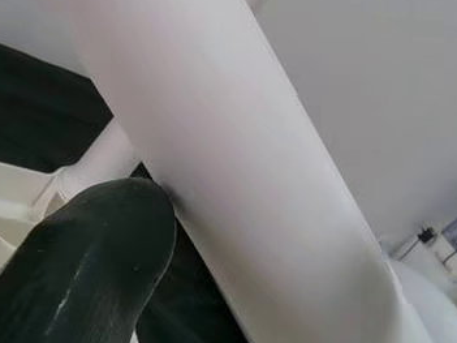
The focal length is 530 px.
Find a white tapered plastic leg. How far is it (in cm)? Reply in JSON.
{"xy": [180, 60], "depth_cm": 8.7}
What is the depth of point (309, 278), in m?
0.091
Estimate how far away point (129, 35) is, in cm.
8.7
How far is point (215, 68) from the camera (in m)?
0.088
